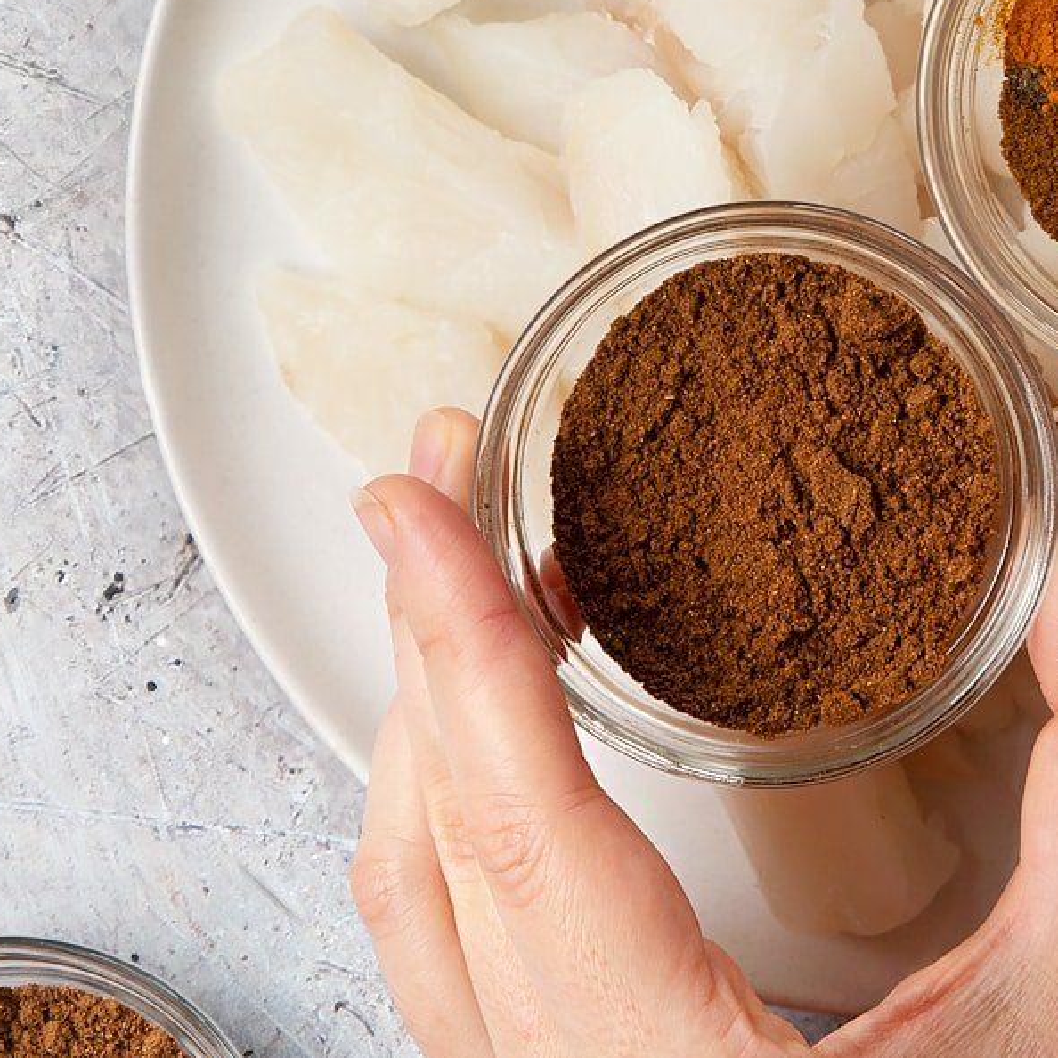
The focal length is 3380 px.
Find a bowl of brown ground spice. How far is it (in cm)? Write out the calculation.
Pixel: (770, 496)
Edge pixels: (642, 232), (898, 752)
Span in the image = √((898 - 642)² + (752 - 232)²) = 580 px
Actual span ≈ 8.2 cm
Depth = focal length · actual span / span in the image = 3380 · 8.2 / 580 = 47.8 cm
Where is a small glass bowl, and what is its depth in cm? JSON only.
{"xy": [533, 447], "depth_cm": 48.8}
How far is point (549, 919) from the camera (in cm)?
43.4
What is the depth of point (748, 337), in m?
0.475
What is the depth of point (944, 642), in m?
0.477
